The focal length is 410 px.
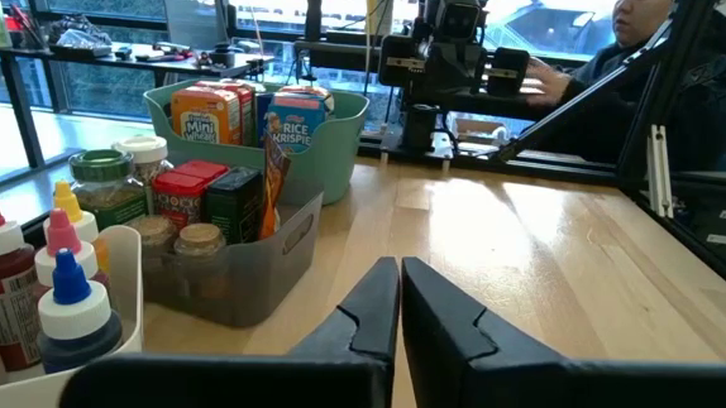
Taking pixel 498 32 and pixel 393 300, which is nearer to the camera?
pixel 393 300

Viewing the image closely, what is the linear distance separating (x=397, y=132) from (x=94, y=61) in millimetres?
1810

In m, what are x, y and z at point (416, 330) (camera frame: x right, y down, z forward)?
(0.011, 0.026, 0.083)

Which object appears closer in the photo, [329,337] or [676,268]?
[329,337]

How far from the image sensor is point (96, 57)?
6.203 ft

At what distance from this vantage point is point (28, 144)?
2504mm

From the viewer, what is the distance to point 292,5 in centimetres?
310.5

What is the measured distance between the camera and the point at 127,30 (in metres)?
3.277

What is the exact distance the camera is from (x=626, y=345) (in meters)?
0.344

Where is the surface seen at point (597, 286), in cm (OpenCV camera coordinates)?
(24.2, 8.5, 42.3)

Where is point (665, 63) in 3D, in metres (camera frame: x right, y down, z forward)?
(0.455, -0.211, 0.615)

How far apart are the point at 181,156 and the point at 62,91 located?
156.49 inches

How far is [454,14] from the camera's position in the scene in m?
0.511

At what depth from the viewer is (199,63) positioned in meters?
1.951

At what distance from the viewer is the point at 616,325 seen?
367 mm

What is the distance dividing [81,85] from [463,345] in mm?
4375

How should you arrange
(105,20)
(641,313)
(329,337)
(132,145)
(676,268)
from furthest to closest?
(105,20) > (676,268) > (641,313) > (132,145) > (329,337)

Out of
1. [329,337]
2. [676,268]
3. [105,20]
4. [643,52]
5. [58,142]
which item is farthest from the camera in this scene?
[105,20]

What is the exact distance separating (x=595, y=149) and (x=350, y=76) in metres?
0.696

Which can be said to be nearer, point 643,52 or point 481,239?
point 481,239

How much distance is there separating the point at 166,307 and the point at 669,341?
0.428m

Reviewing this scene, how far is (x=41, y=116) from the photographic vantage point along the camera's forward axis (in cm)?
345.8

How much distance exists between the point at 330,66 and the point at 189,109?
71.8cm
